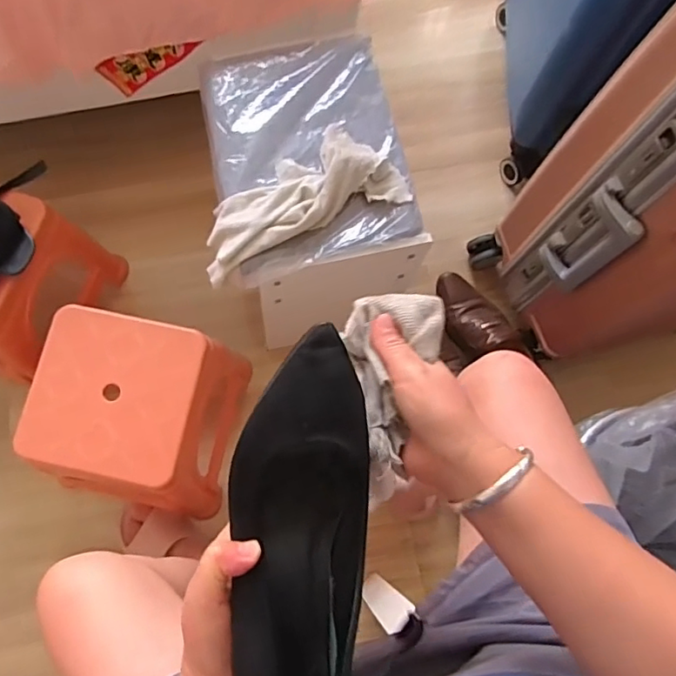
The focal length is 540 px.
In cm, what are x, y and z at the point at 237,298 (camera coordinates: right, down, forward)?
(-22.6, -8.4, 118.8)

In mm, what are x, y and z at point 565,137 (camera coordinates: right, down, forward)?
(296, -264, 790)

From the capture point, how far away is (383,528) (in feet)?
3.15

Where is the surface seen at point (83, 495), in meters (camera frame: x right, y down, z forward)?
(-0.430, 0.266, 0.859)

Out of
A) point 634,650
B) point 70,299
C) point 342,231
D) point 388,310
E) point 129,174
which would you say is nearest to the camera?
point 634,650

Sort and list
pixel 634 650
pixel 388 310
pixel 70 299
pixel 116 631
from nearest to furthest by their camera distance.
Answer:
pixel 634 650 → pixel 388 310 → pixel 116 631 → pixel 70 299

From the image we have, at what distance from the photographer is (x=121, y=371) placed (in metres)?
0.70

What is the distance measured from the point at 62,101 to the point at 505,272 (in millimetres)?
830

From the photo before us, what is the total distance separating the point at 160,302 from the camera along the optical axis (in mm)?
1193

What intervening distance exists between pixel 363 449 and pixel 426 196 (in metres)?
1.07

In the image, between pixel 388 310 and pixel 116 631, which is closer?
pixel 388 310

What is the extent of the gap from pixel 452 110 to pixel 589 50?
0.57 meters

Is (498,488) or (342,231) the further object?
(342,231)

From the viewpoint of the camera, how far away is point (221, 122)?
717 mm

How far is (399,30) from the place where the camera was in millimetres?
1508

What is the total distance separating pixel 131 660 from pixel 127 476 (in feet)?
0.94

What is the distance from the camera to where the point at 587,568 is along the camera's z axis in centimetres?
29.9

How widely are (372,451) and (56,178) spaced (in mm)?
993

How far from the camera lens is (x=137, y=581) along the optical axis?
467 mm

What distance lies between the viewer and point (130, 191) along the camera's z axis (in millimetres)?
1105

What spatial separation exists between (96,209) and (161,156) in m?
0.18

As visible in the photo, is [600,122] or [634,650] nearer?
[634,650]

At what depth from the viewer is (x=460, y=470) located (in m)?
0.34
